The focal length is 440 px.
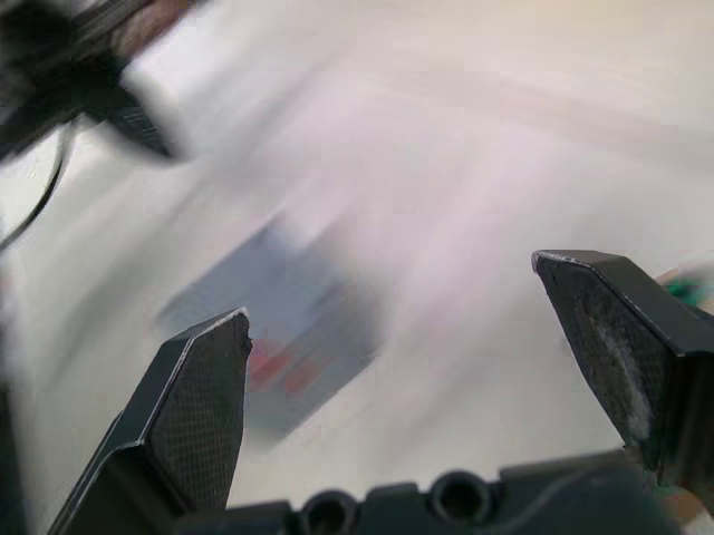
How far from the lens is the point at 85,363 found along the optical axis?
26.7 centimetres

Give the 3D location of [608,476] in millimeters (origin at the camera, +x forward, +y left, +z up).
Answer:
(46, -27, -23)

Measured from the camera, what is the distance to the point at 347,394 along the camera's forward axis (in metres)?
0.203

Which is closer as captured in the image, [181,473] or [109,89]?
[181,473]

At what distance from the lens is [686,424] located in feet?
0.200

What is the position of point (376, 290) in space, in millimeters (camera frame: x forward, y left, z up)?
(231, -10, -14)

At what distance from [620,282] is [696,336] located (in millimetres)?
15

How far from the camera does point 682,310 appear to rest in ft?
0.209

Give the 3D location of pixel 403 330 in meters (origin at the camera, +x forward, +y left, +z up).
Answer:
(0.215, -0.023, -0.033)

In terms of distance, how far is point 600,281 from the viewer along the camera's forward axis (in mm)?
75

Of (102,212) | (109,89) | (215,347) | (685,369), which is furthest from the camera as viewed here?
(102,212)

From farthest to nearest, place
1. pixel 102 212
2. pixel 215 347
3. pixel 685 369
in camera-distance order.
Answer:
1. pixel 102 212
2. pixel 215 347
3. pixel 685 369

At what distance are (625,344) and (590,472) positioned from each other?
0.030 metres

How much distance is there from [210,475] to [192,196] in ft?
0.979

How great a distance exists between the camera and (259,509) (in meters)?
0.055

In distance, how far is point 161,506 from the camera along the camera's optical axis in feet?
0.207

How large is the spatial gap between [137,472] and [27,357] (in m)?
0.291

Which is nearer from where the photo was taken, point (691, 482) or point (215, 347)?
point (691, 482)

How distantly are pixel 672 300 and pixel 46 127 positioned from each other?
28.0cm

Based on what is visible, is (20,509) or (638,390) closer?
(638,390)

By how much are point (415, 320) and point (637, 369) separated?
5.96 inches

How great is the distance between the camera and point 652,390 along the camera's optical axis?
2.52 inches

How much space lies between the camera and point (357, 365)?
0.210 metres
